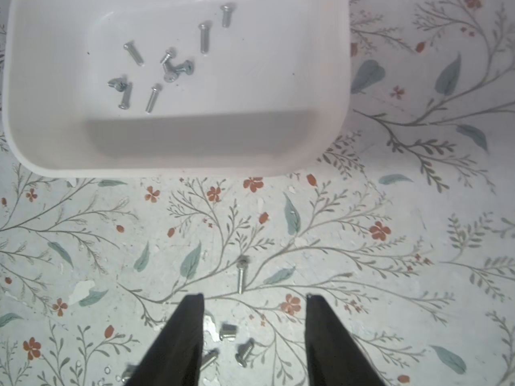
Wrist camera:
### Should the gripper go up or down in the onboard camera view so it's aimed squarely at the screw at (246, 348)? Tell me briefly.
Go down.

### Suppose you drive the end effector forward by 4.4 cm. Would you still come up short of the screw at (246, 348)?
yes

